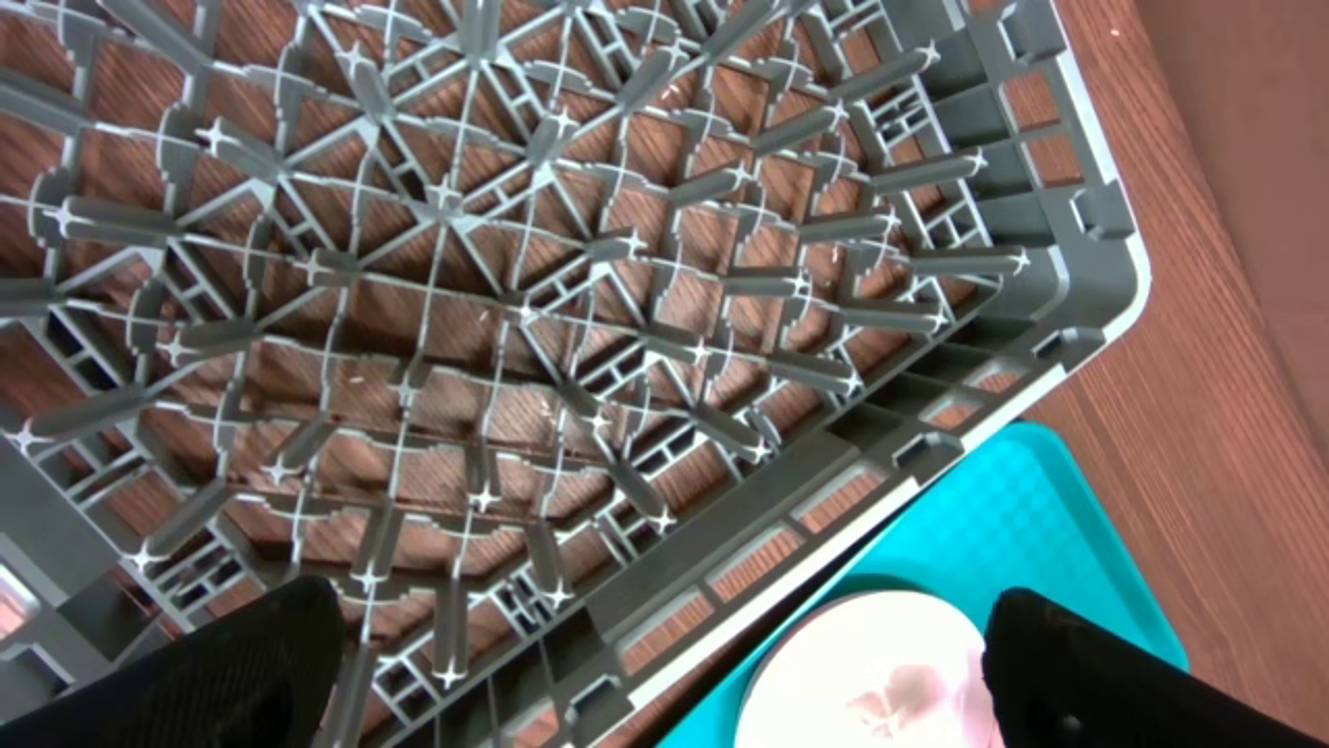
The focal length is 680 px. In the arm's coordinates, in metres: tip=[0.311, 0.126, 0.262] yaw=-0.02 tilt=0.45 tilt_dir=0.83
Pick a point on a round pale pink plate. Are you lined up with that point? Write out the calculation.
Round pale pink plate: at (869, 678)
Going straight down, the gripper lands at: (507, 382)
Error right in the image ≈ 0.215 m
Error up in the image ≈ -0.191 m
Image right, in the arm's axes = (cos(yaw), sin(yaw)) = (cos(-0.02), sin(-0.02)) = (1.000, -0.020)
Image up, in the arm's axes = (-sin(yaw), cos(yaw)) = (0.020, 1.000)
Move = error right × image right + error up × image up = 0.215 × (1.000, -0.020) + (-0.191) × (0.020, 1.000) = (0.211, -0.195) m
New position = tip + move = (0.311, 0.126) + (0.211, -0.195) = (0.522, -0.069) m
Length of the move = √(0.211² + (-0.195)²) = 0.287 m
Lined up (within 0.02 m)? 0.287 ≥ 0.02, so no
